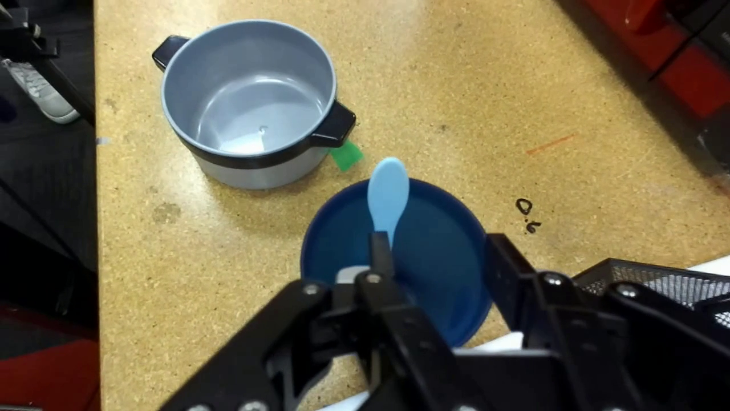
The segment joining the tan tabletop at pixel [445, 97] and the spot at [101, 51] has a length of 313 mm.
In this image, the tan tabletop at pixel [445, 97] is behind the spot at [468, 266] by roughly 188 mm.
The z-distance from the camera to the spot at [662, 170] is 354 mm.
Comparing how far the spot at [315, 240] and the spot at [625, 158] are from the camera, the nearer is the spot at [315, 240].
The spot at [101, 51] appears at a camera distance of 378 mm.
